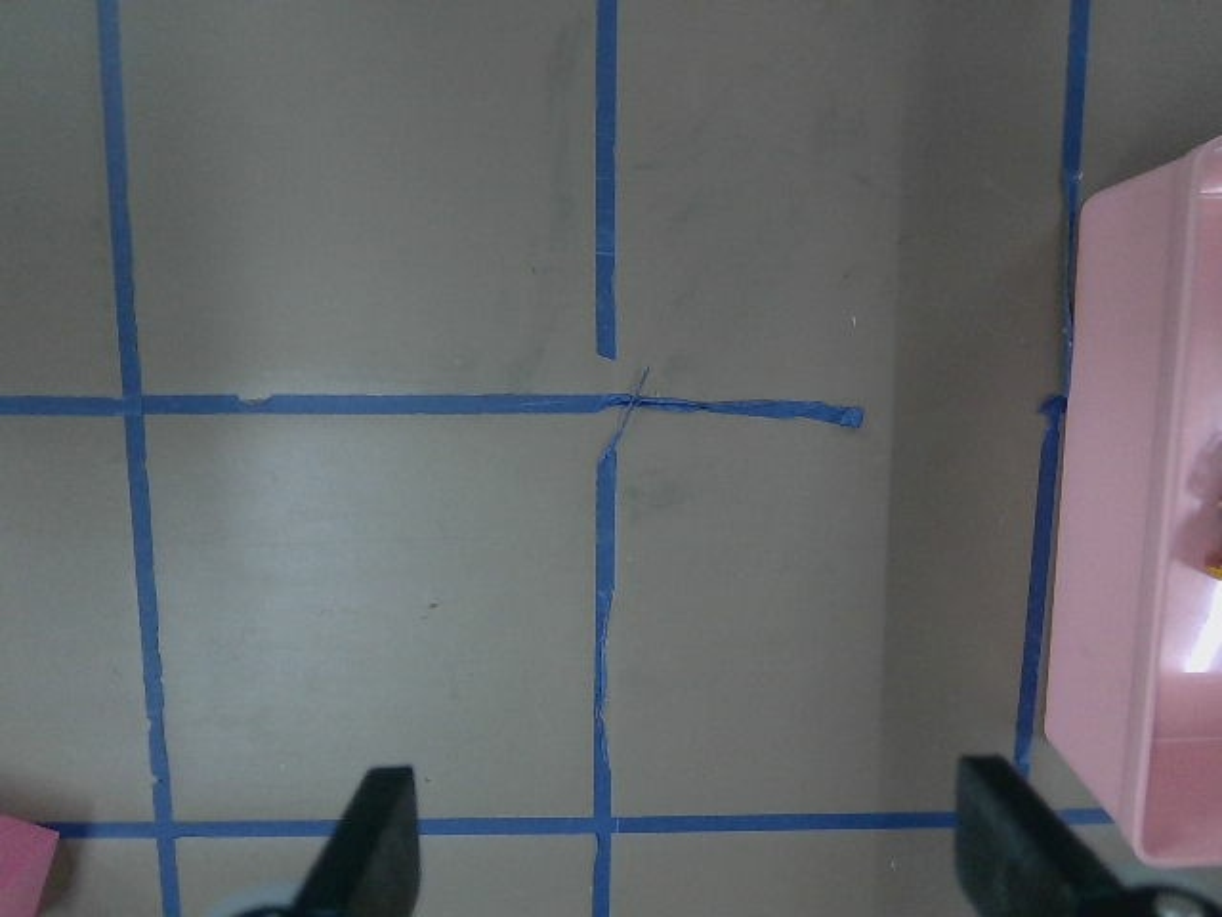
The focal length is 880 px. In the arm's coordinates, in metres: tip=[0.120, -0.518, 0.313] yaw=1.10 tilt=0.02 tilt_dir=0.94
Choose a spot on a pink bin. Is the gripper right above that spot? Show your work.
Pink bin: pixel (1135, 663)
Going straight down, the gripper lands at: (627, 511)
Gap right in the picture ~ 0.227 m
Gap up in the picture ~ -0.061 m
Picture right, in the arm's axes = (cos(yaw), sin(yaw)) = (cos(1.10), sin(1.10)) = (0.454, 0.891)
Picture up, in the arm's axes = (-sin(yaw), cos(yaw)) = (-0.891, 0.454)
Move = gap right * picture right + gap up * picture up = 0.227 * (0.454, 0.891) + (-0.061) * (-0.891, 0.454) = (0.157, 0.175) m
Goal = tip + move = (0.120, -0.518) + (0.157, 0.175) = (0.277, -0.343) m
Length of the move = sqrt(0.157**2 + 0.175**2) = 0.235 m
Lined up (within 0.02 m)? 0.235 >= 0.02, so no
